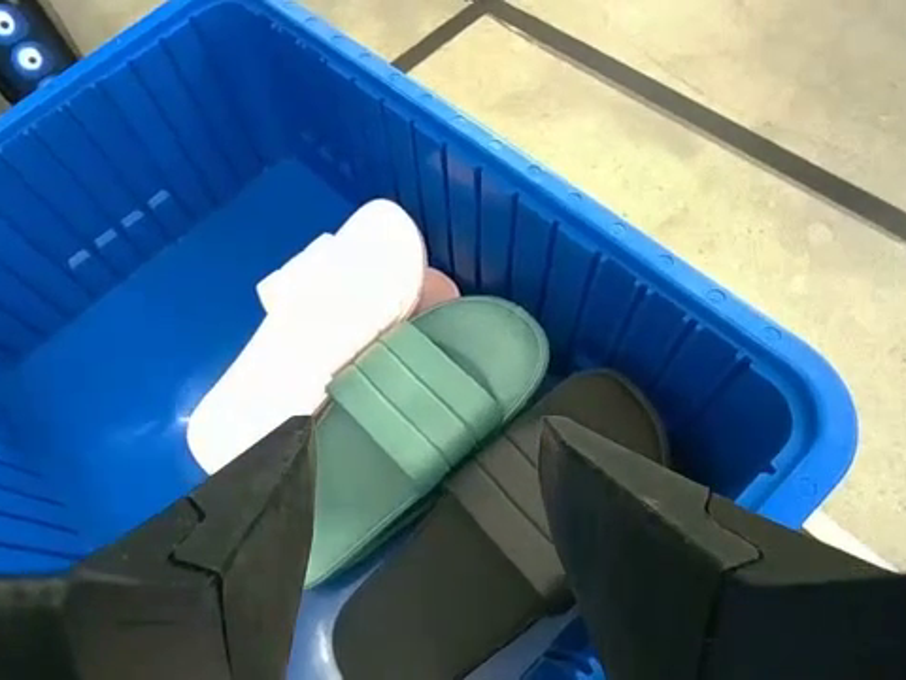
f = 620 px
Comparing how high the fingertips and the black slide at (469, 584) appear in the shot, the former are higher.
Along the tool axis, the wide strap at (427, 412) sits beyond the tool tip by 25 centimeters.
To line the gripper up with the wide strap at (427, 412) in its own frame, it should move 2 centimeters right and 13 centimeters down.
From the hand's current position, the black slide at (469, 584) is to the right.
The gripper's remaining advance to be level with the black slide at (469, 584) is 20 centimeters.
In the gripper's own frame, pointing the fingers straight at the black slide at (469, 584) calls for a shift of 4 centimeters right and 21 centimeters down.
